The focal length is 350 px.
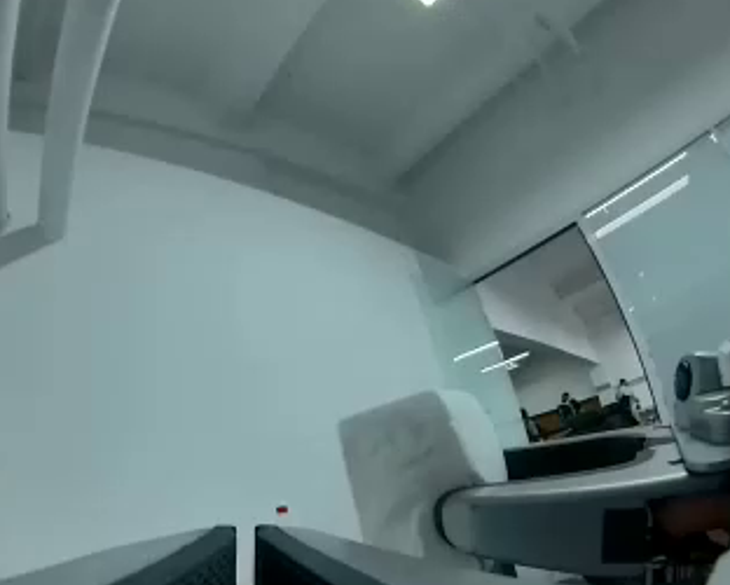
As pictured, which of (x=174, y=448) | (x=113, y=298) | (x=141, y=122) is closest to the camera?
(x=174, y=448)

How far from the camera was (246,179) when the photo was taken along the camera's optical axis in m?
1.973

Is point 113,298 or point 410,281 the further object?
point 410,281

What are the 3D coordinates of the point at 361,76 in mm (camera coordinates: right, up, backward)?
(53, 1644, -2628)

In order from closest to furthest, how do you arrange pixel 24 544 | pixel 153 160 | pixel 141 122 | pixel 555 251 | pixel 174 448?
pixel 24 544, pixel 174 448, pixel 153 160, pixel 141 122, pixel 555 251

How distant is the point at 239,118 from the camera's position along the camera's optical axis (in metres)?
2.303

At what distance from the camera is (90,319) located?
2.687 feet

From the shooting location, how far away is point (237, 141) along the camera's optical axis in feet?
6.960

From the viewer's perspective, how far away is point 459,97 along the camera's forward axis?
306.2 cm

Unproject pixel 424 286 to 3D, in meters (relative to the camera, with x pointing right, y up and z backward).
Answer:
(0.398, 0.041, -2.472)

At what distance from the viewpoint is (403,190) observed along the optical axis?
3594 millimetres

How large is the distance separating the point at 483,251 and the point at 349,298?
177.7 cm

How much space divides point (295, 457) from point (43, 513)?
0.800 meters

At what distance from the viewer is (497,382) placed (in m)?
2.524

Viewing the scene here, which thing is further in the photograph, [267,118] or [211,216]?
[267,118]

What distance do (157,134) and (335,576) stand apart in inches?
84.67

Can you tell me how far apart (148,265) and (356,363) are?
38.08 inches

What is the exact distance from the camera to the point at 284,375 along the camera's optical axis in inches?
49.06

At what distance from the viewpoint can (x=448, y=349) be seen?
227.1 centimetres

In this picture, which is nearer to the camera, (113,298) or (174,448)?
(174,448)

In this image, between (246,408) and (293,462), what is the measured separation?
9.79 inches

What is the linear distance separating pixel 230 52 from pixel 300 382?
6.819 ft

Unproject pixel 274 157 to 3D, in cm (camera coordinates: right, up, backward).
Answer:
(-56.0, 92.1, -231.2)
